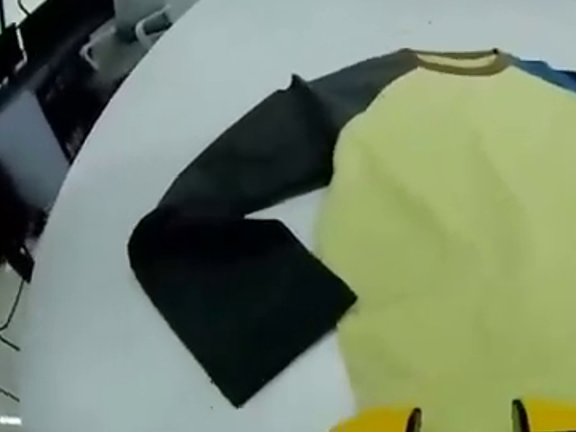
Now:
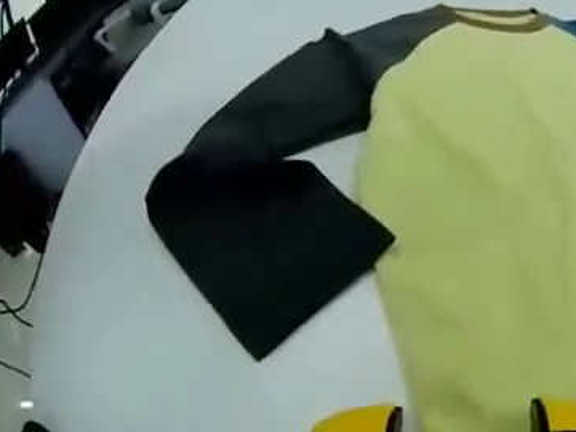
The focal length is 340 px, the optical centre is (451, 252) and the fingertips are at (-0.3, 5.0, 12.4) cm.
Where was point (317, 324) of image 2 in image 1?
[287, 377]
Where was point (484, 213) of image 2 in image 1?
[438, 268]
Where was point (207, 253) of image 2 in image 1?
[184, 304]
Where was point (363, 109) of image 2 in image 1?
[326, 162]
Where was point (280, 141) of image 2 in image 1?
[251, 193]
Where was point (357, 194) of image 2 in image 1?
[320, 251]
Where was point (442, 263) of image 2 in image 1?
[399, 319]
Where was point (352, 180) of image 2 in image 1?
[315, 236]
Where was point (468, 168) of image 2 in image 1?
[424, 223]
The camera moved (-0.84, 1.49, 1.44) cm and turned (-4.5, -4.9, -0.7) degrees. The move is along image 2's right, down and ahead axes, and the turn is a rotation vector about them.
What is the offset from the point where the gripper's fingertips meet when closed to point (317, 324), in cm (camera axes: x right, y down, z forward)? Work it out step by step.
In image 1: (287, 377)
Lens distortion: too large to triangulate
Depth by eye ≈ 14.1 cm
Right of the camera ≈ -6.0 cm
Down from the camera ≈ 3.2 cm
Offset = (right, down, depth) - fingertips = (-6.0, 3.2, 14.1) - (-0.3, 5.0, 12.4) = (-5.7, -1.8, 1.7) cm
Is that point where the fingertips would close? no
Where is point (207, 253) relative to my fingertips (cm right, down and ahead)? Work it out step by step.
In image 1: (184, 304)
Lens distortion: too large to triangulate
Depth by eye ≈ 14.4 cm
Right of the camera ≈ -12.7 cm
Down from the camera ≈ 0.0 cm
Offset = (right, down, depth) - fingertips = (-12.7, 0.0, 14.4) - (-0.3, 5.0, 12.4) = (-12.4, -5.0, 2.0) cm
Is that point where the fingertips would close? no
